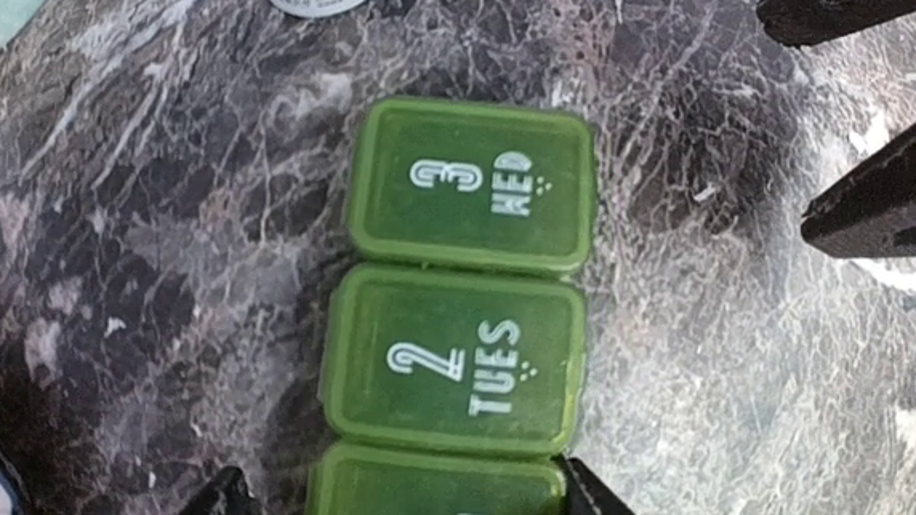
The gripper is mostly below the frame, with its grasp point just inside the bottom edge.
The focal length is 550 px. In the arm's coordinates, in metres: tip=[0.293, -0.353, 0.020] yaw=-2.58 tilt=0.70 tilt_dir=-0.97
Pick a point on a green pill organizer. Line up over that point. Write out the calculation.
Green pill organizer: at (462, 183)
Going straight down, the gripper lands at: (403, 491)
Gap right in the picture ~ 0.011 m
Gap up in the picture ~ 0.053 m
Picture right, in the arm's axes = (cos(yaw), sin(yaw)) = (cos(-2.58), sin(-2.58)) = (-0.846, -0.533)
Picture up, in the arm's axes = (-sin(yaw), cos(yaw)) = (0.533, -0.846)
Move = gap right * picture right + gap up * picture up = 0.011 * (-0.846, -0.533) + 0.053 * (0.533, -0.846) = (0.019, -0.051) m
Goal = tip + move = (0.293, -0.353) + (0.019, -0.051) = (0.312, -0.404) m
Distance to move = sqrt(0.019**2 + (-0.051)**2) = 0.054 m
Lined up to begin with (within 0.02 m)? 0.054 >= 0.02, so no
